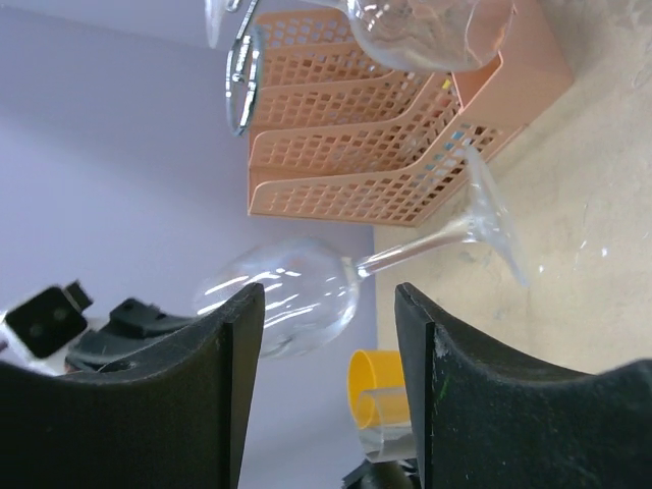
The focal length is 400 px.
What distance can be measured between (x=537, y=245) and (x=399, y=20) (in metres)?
0.291

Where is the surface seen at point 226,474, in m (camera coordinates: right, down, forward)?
(-0.026, 0.054, 0.096)

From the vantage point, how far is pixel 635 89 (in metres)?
0.337

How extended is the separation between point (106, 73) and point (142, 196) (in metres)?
0.247

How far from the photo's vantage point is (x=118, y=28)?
0.759m

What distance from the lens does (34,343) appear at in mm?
273

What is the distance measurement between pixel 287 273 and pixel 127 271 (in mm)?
582

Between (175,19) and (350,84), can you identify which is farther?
(175,19)

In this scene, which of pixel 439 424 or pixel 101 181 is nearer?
pixel 439 424

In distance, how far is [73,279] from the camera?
66.7cm

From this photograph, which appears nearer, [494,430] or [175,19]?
[494,430]

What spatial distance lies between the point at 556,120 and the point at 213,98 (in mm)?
640

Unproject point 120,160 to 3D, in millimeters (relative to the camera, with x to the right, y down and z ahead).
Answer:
(-388, -164, 726)

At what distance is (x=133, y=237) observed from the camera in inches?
27.91

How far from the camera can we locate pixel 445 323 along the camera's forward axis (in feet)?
0.335

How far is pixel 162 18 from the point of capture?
0.739 m

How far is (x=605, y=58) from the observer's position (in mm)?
363
